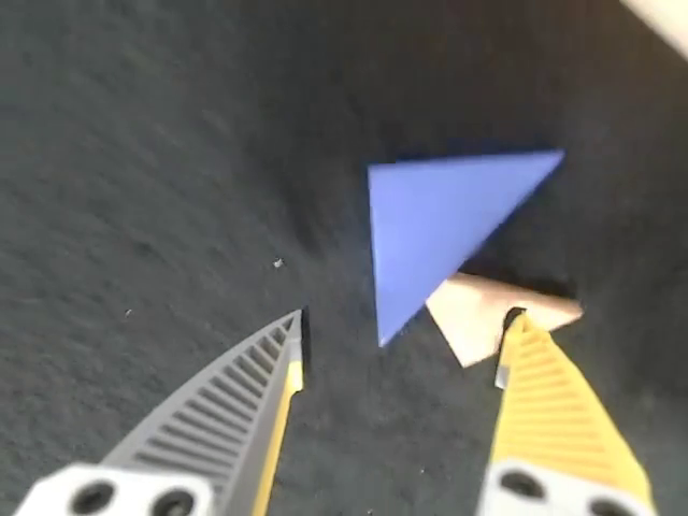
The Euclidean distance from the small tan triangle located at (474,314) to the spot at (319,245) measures 0.050 meters.
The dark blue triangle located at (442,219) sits 0.131 meters from the camera.
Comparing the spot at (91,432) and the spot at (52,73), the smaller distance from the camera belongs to the spot at (52,73).
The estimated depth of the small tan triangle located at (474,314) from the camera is 0.141 meters.
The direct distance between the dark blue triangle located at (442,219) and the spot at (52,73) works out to 0.121 meters.
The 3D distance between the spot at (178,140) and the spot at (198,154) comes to 0.007 meters.
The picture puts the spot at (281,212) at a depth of 0.146 meters.
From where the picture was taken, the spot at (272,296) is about 0.156 meters away.
